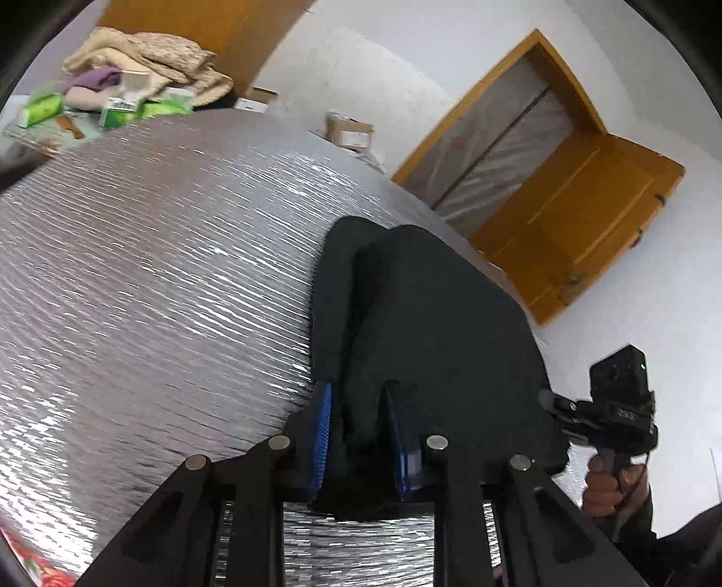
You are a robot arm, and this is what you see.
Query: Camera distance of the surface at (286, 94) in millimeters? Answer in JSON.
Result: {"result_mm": 1061}
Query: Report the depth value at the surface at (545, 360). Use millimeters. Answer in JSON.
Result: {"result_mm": 516}
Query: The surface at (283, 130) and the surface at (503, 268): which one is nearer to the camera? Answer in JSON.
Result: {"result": "surface at (283, 130)"}
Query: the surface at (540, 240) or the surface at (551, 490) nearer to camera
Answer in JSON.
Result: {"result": "surface at (551, 490)"}
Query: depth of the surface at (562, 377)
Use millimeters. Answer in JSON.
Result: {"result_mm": 551}
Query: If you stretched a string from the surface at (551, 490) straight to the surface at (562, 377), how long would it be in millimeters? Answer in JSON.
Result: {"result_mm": 696}
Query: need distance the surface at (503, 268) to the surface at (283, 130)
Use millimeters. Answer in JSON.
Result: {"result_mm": 1486}
